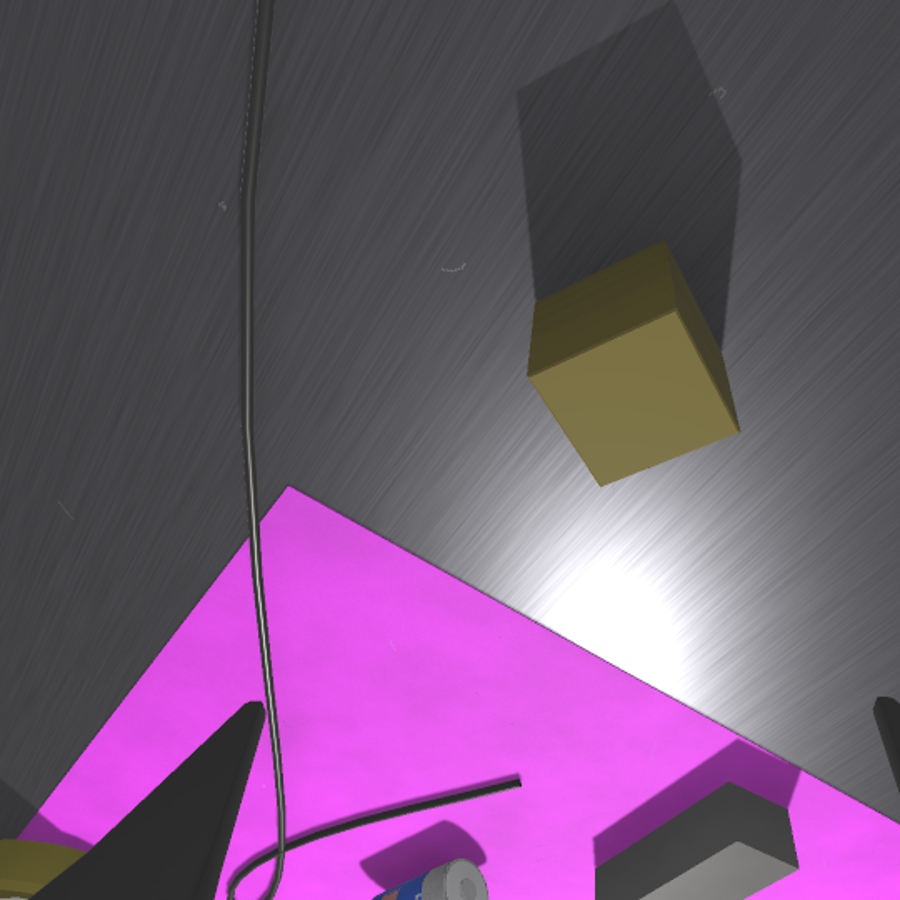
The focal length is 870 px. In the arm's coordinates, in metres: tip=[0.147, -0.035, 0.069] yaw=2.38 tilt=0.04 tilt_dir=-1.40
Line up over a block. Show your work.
Block: pixel (630, 367)
Going straight down, the gripper lands at: (574, 413)
Offset right in the image ≈ 0.012 m
Offset up in the image ≈ 0.011 m
Image right, in the arm's axes = (cos(yaw), sin(yaw)) = (cos(2.38), sin(2.38)) = (-0.724, 0.690)
Image up, in the arm's axes = (-sin(yaw), cos(yaw)) = (-0.690, -0.724)
Move = offset right × image right + offset up × image up = 0.012 × (-0.724, 0.690) + 0.011 × (-0.690, -0.724) = (-0.016, 0.000) m
New position = tip + move = (0.147, -0.035) + (-0.016, 0.000) = (0.131, -0.035) m
Distance to move = √((-0.016)² + 0.000²) = 0.016 m
Lined up before the move (within 0.02 m)? 0.016 < 0.02, so yes
